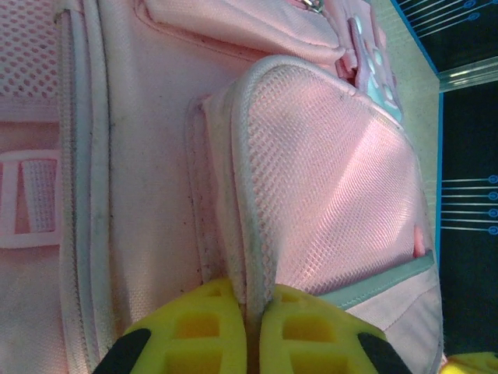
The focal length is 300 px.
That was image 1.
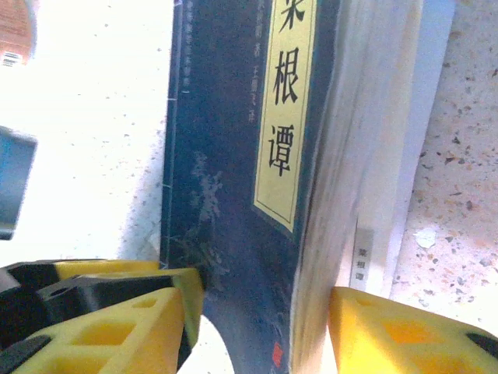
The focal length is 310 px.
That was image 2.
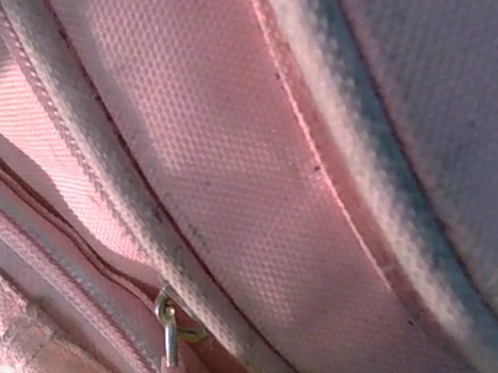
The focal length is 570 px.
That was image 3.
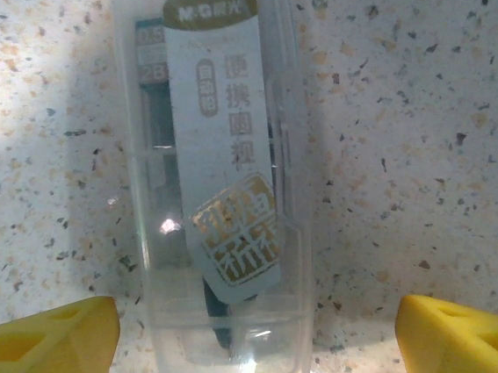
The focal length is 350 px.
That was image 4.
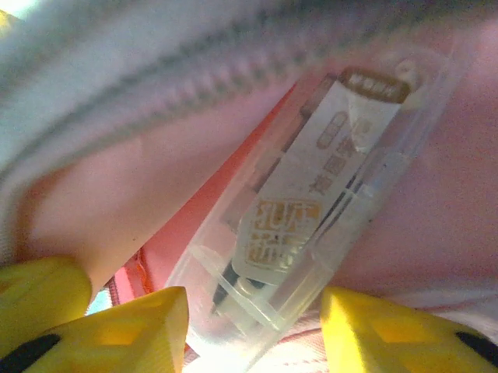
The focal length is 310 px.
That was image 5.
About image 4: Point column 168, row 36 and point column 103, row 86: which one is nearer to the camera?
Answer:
point column 168, row 36
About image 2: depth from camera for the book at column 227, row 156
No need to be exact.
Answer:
0.14 m
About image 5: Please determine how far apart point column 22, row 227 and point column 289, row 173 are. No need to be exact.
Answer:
0.08 m
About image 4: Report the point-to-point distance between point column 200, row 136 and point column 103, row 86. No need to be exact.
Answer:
0.04 m
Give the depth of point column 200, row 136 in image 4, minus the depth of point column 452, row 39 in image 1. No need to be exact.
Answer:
-0.56 m
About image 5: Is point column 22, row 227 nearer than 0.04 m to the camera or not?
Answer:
no
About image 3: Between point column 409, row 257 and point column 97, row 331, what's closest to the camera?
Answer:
point column 409, row 257
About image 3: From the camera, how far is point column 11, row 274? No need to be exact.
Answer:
0.11 m
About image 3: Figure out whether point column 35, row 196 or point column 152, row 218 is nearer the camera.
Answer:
point column 152, row 218
